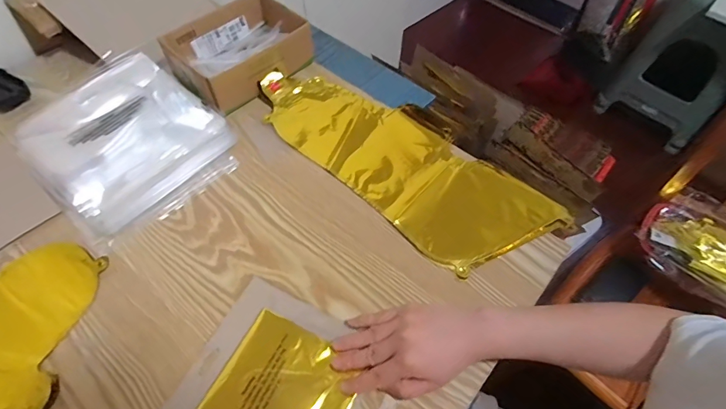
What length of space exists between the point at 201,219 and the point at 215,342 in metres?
0.16

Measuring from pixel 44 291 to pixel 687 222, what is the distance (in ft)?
3.69

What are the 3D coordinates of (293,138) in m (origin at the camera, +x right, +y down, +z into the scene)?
(-0.097, -0.092, 0.580)

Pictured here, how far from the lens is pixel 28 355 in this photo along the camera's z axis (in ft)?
1.36

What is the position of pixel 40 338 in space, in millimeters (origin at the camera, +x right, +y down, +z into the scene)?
(-330, 137, 424)

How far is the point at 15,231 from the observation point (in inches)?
19.56

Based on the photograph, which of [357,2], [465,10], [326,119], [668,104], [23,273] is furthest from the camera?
[465,10]

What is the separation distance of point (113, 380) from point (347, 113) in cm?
42.4

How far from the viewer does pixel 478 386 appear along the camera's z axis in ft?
1.35

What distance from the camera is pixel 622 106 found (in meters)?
1.81

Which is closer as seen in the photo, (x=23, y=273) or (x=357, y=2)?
(x=23, y=273)

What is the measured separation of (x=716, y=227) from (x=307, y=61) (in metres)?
0.91

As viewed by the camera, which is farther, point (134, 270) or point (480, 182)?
point (480, 182)

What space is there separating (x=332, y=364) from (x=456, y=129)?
0.52m

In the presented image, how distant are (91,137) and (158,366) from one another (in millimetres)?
336

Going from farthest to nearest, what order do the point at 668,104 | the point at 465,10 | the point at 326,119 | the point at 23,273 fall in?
the point at 465,10
the point at 668,104
the point at 326,119
the point at 23,273

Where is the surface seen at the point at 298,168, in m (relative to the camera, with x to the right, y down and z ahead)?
(-0.087, -0.048, 0.556)

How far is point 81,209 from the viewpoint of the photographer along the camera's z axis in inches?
19.84

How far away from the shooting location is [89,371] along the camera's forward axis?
1.351 ft

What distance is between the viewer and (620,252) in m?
0.83

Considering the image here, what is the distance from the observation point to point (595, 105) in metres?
1.85

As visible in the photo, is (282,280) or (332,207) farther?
(332,207)

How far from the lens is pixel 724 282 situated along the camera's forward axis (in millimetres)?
774
